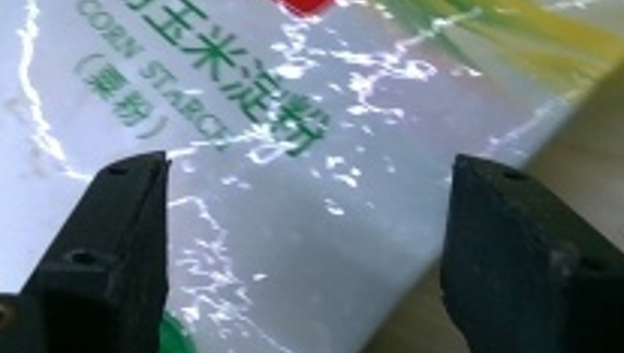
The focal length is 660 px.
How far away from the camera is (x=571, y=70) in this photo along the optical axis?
0.410 feet

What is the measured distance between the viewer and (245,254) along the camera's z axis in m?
0.103

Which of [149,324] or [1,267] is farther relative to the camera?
[1,267]

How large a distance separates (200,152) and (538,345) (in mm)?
59

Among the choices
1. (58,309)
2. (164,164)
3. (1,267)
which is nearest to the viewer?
(58,309)

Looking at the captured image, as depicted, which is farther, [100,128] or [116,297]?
[100,128]

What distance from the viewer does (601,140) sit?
0.149 meters

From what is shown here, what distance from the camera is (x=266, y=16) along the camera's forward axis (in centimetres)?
12.6

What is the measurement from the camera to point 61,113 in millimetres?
127

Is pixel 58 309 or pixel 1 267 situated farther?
pixel 1 267

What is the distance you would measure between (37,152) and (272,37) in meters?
0.051

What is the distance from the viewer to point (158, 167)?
0.297 ft

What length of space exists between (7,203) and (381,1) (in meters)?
0.082

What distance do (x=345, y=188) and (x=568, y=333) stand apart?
0.042 m

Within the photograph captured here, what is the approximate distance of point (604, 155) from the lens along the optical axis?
14.8 cm

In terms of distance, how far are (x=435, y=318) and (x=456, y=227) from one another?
0.053 meters

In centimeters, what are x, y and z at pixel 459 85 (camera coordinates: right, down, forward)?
(2.5, -1.6, 11.8)

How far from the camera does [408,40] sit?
129mm

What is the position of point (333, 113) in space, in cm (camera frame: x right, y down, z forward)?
(0.3, -1.1, 11.0)

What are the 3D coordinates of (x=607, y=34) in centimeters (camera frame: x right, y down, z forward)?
(5.4, -2.6, 12.5)

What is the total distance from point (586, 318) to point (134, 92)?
92 millimetres

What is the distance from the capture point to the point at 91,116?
12.7 centimetres

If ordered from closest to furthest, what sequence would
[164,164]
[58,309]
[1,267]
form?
[58,309] → [164,164] → [1,267]
